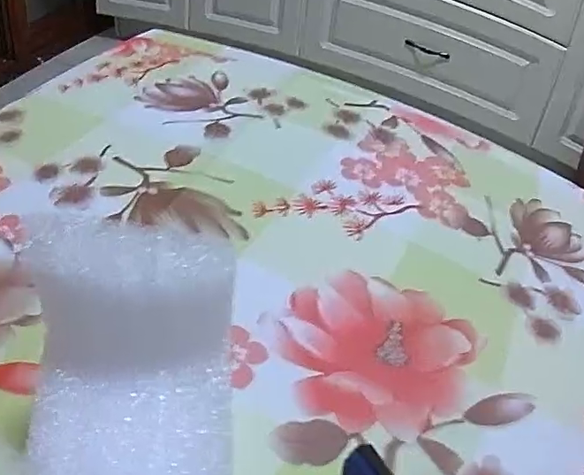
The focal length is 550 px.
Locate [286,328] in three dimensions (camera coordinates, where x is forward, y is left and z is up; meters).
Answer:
(0.194, 0.002, -0.032)

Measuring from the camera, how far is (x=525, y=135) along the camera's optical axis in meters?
1.437

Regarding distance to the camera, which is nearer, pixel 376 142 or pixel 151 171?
pixel 151 171

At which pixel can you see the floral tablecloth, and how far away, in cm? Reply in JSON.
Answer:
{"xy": [522, 441], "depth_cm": 17.5}

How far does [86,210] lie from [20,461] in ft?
0.388

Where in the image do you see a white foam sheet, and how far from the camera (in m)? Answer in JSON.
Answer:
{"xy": [130, 432], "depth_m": 0.119}

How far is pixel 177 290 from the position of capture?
0.127m

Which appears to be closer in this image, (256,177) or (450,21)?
(256,177)

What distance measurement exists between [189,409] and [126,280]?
0.035 meters

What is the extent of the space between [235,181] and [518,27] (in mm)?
1320

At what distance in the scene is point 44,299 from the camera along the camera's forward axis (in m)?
0.123

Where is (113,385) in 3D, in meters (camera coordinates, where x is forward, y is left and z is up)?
(0.126, 0.044, -0.036)

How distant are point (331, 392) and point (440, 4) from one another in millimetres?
1399

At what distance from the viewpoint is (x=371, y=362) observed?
0.622 ft

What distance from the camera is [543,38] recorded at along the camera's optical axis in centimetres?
126.4

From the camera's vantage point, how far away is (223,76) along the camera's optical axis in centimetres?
33.7

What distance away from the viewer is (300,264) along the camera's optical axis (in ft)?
0.724

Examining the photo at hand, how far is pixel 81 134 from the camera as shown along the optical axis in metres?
0.270

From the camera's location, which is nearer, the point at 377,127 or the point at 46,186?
the point at 46,186
